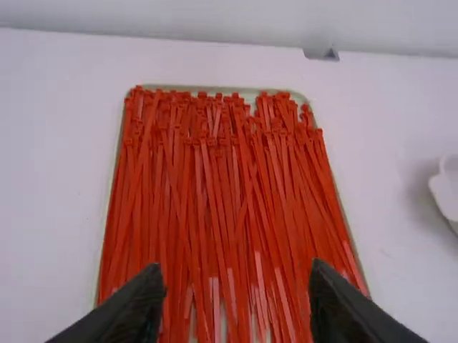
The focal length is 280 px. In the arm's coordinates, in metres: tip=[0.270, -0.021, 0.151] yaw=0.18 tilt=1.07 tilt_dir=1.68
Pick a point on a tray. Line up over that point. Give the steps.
Tray: at (295, 95)
Going straight down, the gripper lands at: (211, 332)
Offset right in the image ≈ 0.112 m
Offset up in the image ≈ 0.314 m
Image right, in the arm's axes = (cos(yaw), sin(yaw)) = (cos(0.18), sin(0.18)) = (0.984, 0.179)
Image up, in the arm's axes = (-sin(yaw), cos(yaw)) = (-0.179, 0.984)
Move = offset right · image right + offset up · image up = 0.112 · (0.984, 0.179) + 0.314 · (-0.179, 0.984) = (0.054, 0.329) m
Goal = tip + move = (0.270, -0.021) + (0.054, 0.329) = (0.324, 0.308) m
Length of the move = √(0.054² + 0.329²) = 0.333 m
Lined up before moving (within 0.02 m)? 0.333 ≥ 0.02, so no
